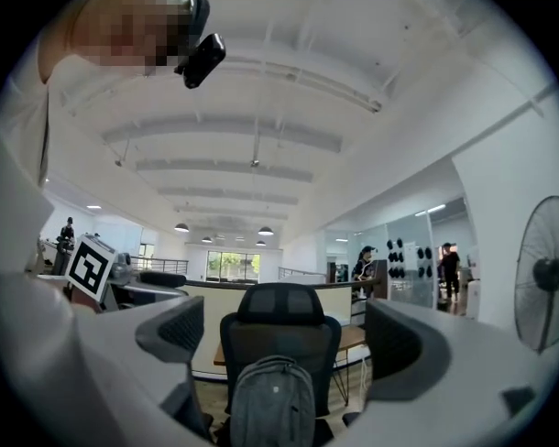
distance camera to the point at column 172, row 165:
323.2cm.
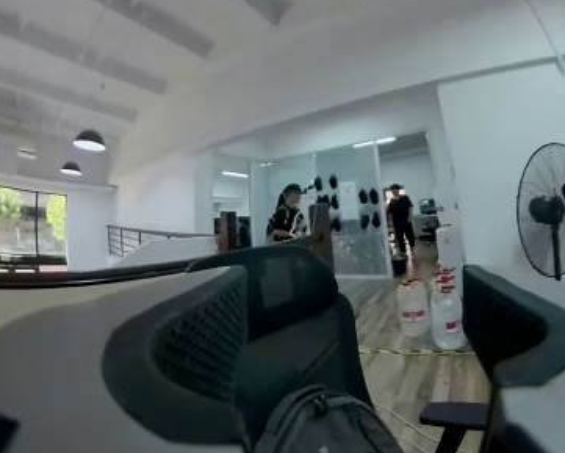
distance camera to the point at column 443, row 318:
162.6cm.
